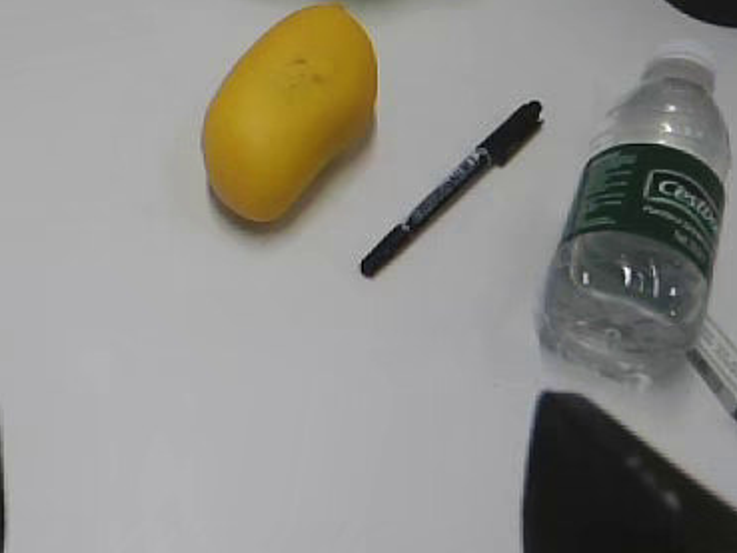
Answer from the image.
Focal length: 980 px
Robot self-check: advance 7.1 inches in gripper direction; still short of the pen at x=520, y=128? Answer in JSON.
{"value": true}
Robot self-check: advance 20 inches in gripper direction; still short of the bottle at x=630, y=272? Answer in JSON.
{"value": false}
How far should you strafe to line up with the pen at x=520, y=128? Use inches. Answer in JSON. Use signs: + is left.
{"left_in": -5.3}
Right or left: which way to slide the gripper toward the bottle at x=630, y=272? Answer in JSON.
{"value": "right"}
